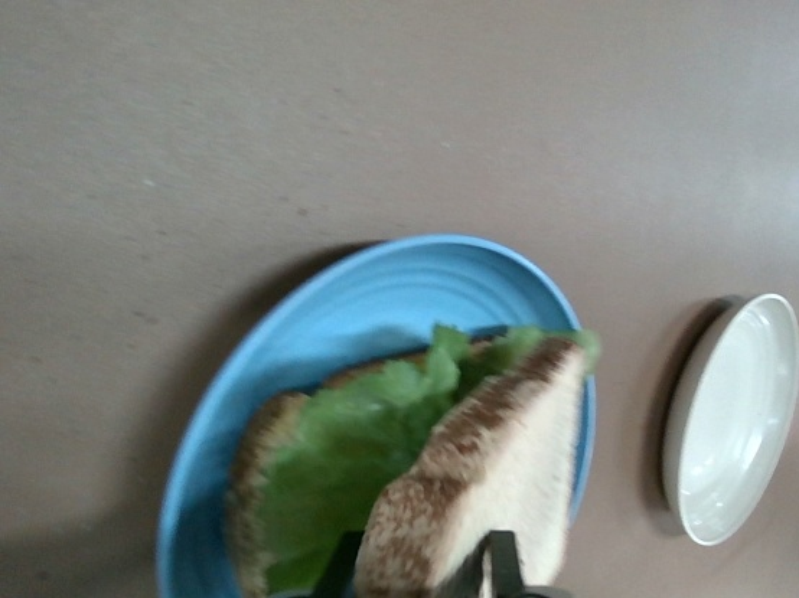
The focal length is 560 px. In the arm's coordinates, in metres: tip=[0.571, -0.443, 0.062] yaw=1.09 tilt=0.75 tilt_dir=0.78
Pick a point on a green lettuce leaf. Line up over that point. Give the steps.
Green lettuce leaf: pixel (341, 470)
Where the gripper would land: (430, 563)
Error right in the picture ~ -0.007 m
Error up in the picture ~ 0.019 m
Picture right, in the arm's axes = (cos(yaw), sin(yaw)) = (cos(1.09), sin(1.09)) = (0.462, 0.887)
Picture up, in the arm's axes = (-sin(yaw), cos(yaw)) = (-0.887, 0.462)
Move = error right * picture right + error up * picture up = -0.007 * (0.462, 0.887) + 0.019 * (-0.887, 0.462) = (-0.020, 0.003) m
Target = tip + move = (0.571, -0.443) + (-0.020, 0.003) = (0.551, -0.440) m
Distance to move = sqrt((-0.020)**2 + 0.003**2) = 0.02022 m
Lined up to begin with (within 0.02 m)? 0.02022 >= 0.02, so no
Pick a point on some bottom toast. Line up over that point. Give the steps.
Bottom toast: pixel (250, 470)
Where the gripper would land: (430, 563)
Error right in the picture ~ -0.031 m
Error up in the picture ~ 0.022 m
Picture right, in the arm's axes = (cos(yaw), sin(yaw)) = (cos(1.09), sin(1.09)) = (0.462, 0.887)
Picture up, in the arm's axes = (-sin(yaw), cos(yaw)) = (-0.887, 0.462)
Move = error right * picture right + error up * picture up = -0.031 * (0.462, 0.887) + 0.022 * (-0.887, 0.462) = (-0.034, -0.017) m
Target = tip + move = (0.571, -0.443) + (-0.034, -0.017) = (0.537, -0.460) m
Distance to move = sqrt((-0.034)**2 + (-0.017)**2) = 0.038 m
Lined up to begin with (within 0.02 m)? 0.038 >= 0.02, so no
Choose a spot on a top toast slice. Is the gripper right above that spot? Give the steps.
Top toast slice: pixel (498, 461)
Where the gripper would land: (430, 563)
Error right in the picture ~ 0.012 m
Error up in the picture ~ 0.036 m
Picture right, in the arm's axes = (cos(yaw), sin(yaw)) = (cos(1.09), sin(1.09)) = (0.462, 0.887)
Picture up, in the arm's axes = (-sin(yaw), cos(yaw)) = (-0.887, 0.462)
Move = error right * picture right + error up * picture up = 0.012 * (0.462, 0.887) + 0.036 * (-0.887, 0.462) = (-0.026, 0.027) m
Target = tip + move = (0.571, -0.443) + (-0.026, 0.027) = (0.545, -0.416) m
Distance to move = sqrt((-0.026)**2 + 0.027**2) = 0.037 m
Lined up (within 0.02 m)? 0.037 >= 0.02, so no
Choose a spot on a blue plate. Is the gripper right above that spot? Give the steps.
Blue plate: pixel (362, 303)
Where the gripper would land: (430, 563)
Error right in the picture ~ 0.021 m (as if seen from straight overhead; perspective puts the point's pixel left of the landing spot)
Error up in the picture ~ 0.066 m
Picture right, in the arm's axes = (cos(yaw), sin(yaw)) = (cos(1.09), sin(1.09)) = (0.462, 0.887)
Picture up, in the arm's axes = (-sin(yaw), cos(yaw)) = (-0.887, 0.462)
Move = error right * picture right + error up * picture up = 0.021 * (0.462, 0.887) + 0.066 * (-0.887, 0.462) = (-0.049, 0.049) m
Target = tip + move = (0.571, -0.443) + (-0.049, 0.049) = (0.522, -0.394) m
Distance to move = sqrt((-0.049)**2 + 0.049**2) = 0.069 m
Lined up (within 0.02 m)? 0.069 >= 0.02, so no
